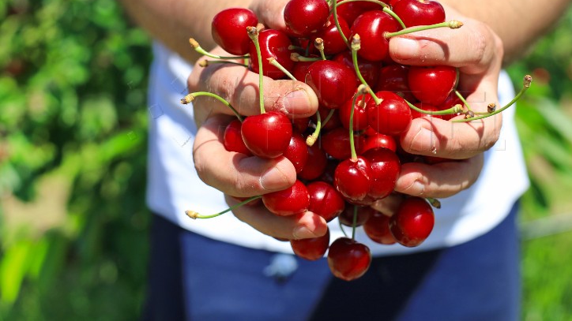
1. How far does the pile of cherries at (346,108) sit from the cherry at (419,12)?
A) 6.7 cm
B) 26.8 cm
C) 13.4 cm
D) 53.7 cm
A
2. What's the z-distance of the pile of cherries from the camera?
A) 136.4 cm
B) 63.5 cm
B
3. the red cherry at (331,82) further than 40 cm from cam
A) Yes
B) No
A
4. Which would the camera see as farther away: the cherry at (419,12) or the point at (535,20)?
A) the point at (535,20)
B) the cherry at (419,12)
A
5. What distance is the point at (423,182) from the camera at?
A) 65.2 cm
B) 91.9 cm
A
